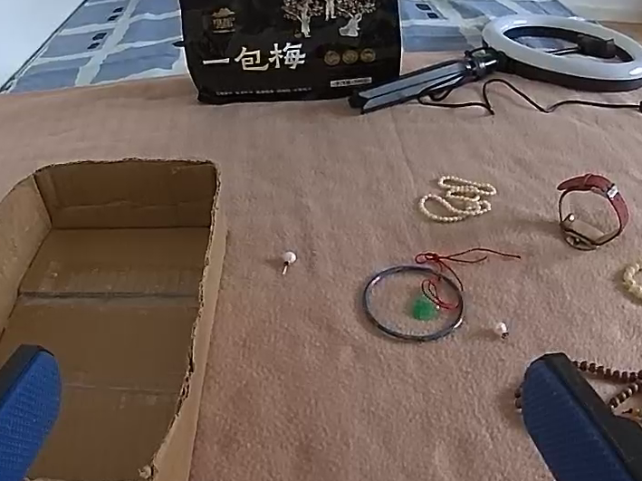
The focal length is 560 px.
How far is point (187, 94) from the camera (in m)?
0.661
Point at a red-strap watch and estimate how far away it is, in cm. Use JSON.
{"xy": [578, 234], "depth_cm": 40.7}
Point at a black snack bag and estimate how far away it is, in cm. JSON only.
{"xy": [265, 33], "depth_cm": 59.2}
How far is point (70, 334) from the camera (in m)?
0.361
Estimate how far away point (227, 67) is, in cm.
60.9
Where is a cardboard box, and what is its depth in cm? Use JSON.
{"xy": [100, 263], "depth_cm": 41.7}
